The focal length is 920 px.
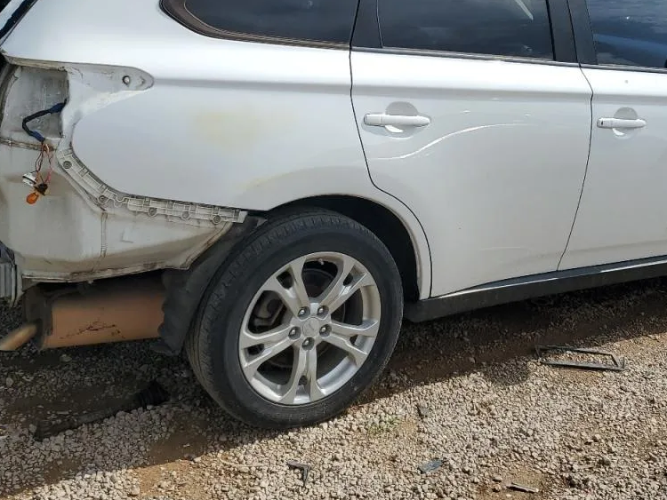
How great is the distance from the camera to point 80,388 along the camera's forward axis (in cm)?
375

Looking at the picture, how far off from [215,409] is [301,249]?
0.83m

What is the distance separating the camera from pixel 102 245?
2946 mm

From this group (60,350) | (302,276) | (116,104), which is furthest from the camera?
(60,350)

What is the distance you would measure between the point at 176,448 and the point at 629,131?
87.5 inches

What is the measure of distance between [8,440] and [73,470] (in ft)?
1.01

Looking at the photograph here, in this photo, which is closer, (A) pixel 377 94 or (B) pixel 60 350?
(A) pixel 377 94

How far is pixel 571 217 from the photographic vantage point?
3.82m

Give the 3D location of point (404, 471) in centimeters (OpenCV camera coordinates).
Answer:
(25, 79, 332)

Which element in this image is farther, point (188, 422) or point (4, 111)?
point (188, 422)

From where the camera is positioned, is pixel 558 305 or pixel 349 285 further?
pixel 558 305

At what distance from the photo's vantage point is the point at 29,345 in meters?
4.05

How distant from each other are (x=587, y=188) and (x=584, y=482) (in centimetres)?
121

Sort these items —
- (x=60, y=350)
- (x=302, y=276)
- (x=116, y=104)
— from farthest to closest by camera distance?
1. (x=60, y=350)
2. (x=302, y=276)
3. (x=116, y=104)

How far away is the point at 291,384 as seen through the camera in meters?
3.42

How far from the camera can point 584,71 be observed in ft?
12.2

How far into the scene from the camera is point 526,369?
406cm

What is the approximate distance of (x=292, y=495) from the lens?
3164mm

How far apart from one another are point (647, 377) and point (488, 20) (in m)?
1.74

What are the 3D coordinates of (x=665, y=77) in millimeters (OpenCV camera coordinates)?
(1470, -762, 3953)

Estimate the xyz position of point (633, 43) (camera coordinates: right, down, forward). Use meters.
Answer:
(1.32, -0.91, 3.93)

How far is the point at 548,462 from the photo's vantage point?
3405mm

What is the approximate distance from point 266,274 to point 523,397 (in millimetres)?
1334
